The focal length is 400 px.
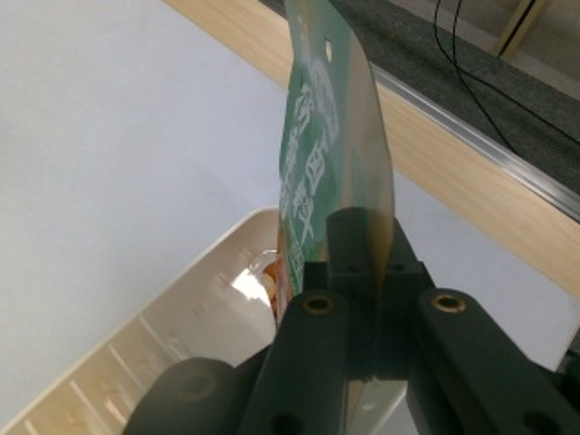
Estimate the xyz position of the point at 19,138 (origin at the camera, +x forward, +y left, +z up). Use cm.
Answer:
(36.7, 23.8, 7.0)

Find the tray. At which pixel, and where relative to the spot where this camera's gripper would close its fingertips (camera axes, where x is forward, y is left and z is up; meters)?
(165, 334), offset (0.158, 0.100, -0.071)

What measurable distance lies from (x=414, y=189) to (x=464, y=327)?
303mm

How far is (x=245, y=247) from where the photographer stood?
0.290m

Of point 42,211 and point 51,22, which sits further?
point 51,22

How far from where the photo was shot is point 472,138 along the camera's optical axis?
1169 millimetres

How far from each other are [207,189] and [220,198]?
0.57 inches

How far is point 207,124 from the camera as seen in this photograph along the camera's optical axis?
1.227 feet

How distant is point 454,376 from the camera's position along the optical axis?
55 millimetres

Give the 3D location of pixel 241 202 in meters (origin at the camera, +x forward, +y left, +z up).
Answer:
(0.338, 0.040, 0.013)

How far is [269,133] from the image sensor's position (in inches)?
14.54

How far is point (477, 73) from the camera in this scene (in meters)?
1.308

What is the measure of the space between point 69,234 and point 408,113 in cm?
33.3

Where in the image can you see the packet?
[330,147]

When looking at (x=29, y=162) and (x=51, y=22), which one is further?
(x=51, y=22)

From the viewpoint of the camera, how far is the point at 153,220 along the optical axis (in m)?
0.331

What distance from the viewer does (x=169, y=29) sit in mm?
428

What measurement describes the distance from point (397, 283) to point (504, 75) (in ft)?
4.969
